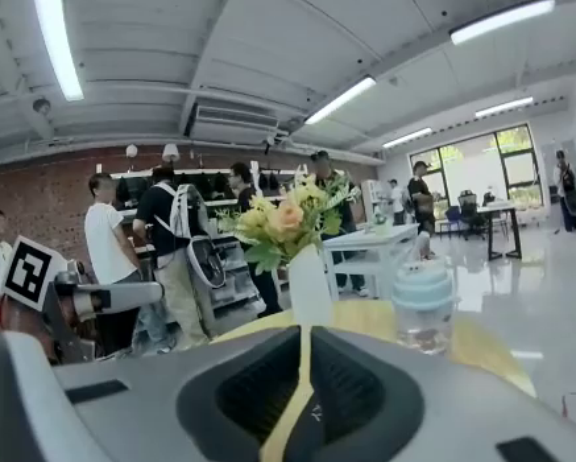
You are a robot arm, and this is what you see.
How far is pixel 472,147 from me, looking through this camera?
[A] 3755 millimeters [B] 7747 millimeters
[A]
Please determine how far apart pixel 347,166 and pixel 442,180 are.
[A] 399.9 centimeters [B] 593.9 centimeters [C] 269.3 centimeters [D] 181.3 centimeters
[C]
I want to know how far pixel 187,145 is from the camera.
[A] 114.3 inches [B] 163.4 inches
[A]
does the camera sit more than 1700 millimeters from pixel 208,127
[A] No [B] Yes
[B]
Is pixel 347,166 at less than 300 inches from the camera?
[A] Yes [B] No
[A]
